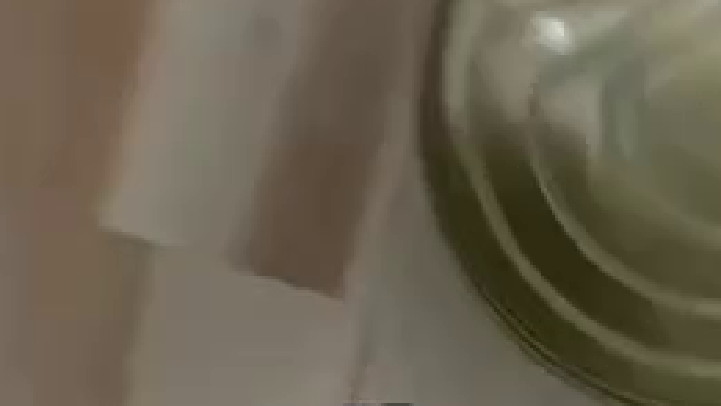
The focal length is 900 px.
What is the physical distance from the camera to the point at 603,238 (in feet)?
0.483

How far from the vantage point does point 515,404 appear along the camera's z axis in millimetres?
148

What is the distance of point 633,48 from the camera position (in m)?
0.148

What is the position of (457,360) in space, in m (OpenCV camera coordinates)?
(0.016, 0.026, 0.149)

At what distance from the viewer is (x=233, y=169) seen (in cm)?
15.3

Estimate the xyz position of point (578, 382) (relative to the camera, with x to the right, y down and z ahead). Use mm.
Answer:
(36, 30, 147)

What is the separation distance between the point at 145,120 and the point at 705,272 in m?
0.096

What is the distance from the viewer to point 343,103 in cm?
15.2

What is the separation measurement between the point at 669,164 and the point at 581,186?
0.046ft

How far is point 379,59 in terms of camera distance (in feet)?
0.496

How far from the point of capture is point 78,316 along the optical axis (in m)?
0.155

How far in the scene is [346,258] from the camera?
5.94 inches

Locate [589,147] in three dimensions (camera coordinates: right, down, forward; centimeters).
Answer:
(3.6, -0.9, 14.8)

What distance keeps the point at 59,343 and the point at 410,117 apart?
73 mm

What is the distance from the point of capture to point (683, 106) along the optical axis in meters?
0.147

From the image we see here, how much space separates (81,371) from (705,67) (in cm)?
11.6

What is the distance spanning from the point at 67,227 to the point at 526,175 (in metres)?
0.079

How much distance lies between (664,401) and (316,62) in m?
0.080
